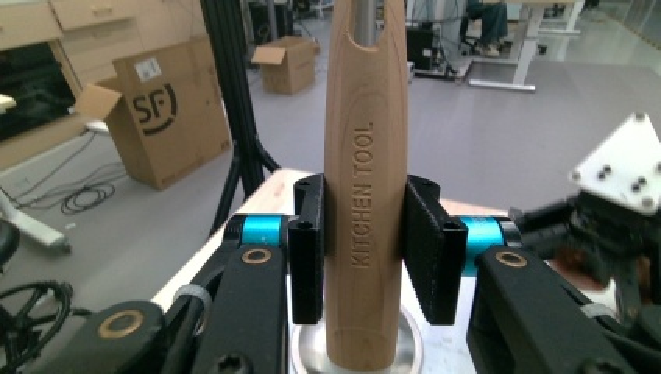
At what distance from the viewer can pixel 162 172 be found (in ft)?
5.492

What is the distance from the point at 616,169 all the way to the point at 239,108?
4.113ft

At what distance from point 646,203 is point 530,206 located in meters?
1.484

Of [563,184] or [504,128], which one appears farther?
[504,128]

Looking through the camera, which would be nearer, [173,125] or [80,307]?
[80,307]

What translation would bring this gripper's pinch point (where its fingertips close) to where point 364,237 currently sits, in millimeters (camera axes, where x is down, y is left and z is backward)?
(5, 1, 30)

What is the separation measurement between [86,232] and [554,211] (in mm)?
1724

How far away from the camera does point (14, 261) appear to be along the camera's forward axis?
1.335 meters

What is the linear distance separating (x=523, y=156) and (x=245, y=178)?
1528 millimetres

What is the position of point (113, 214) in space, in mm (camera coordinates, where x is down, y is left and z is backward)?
(126, 1011, -1562)

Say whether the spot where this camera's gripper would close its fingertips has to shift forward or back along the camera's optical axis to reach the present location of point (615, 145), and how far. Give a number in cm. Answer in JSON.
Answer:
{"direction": "forward", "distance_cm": 14.9}

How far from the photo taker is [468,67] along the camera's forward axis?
10.251 feet

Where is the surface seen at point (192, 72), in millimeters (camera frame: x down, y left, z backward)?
(-560, 673, -1642)

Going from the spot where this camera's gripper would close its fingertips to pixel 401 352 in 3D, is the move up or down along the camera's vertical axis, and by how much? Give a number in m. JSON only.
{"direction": "down", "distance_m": 0.175}

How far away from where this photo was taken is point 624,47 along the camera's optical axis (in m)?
3.722

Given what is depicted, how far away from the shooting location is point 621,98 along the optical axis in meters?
2.574

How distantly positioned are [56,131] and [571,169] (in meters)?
3.021

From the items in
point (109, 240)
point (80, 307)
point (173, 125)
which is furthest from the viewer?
point (173, 125)

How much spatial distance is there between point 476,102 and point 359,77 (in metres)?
2.800

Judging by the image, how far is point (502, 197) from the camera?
1.606m

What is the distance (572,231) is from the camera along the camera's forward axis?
288mm

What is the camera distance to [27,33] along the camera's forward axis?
1.843 meters

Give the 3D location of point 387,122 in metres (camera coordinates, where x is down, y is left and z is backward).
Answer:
(-0.016, -0.014, -0.082)

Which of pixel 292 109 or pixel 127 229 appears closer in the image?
pixel 127 229

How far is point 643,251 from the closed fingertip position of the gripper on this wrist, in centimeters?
27.4

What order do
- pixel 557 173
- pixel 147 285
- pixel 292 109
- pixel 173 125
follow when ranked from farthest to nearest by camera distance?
1. pixel 292 109
2. pixel 557 173
3. pixel 173 125
4. pixel 147 285

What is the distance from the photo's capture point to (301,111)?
7.969 ft
